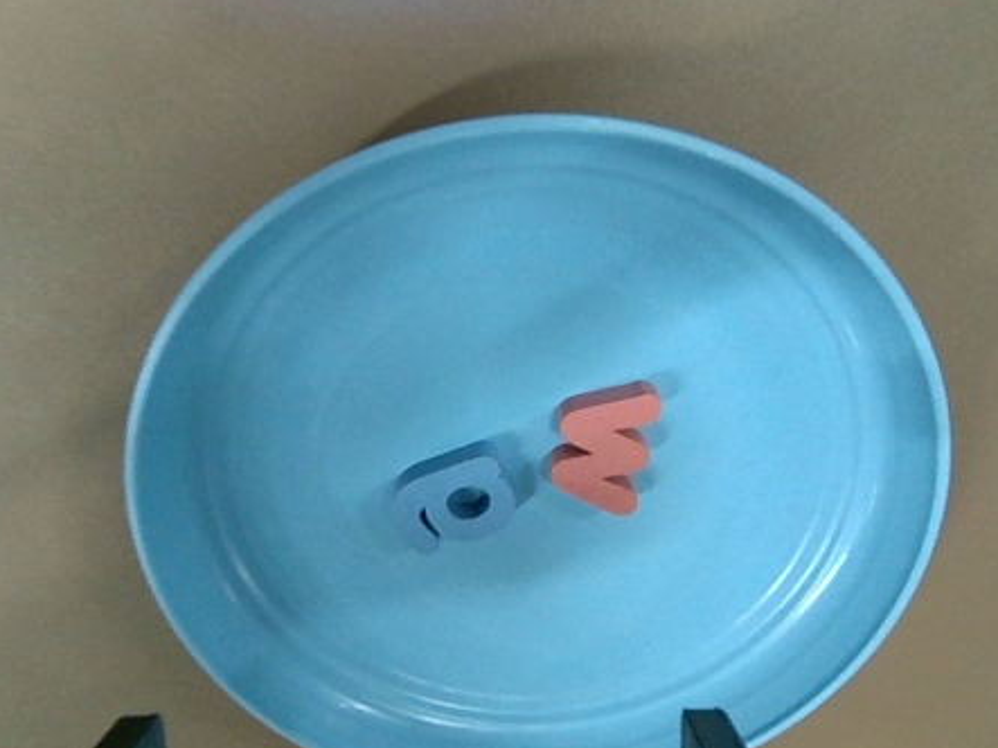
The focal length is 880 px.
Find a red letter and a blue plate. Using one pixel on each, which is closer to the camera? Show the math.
Red letter: pixel (604, 449), depth: about 21.9 cm
Blue plate: pixel (535, 203), depth: about 19.5 cm
Compare the depths: 19.5 < 21.9
Closer to the camera: blue plate
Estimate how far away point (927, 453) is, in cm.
20.5
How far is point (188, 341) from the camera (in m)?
0.196
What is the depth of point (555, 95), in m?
0.189
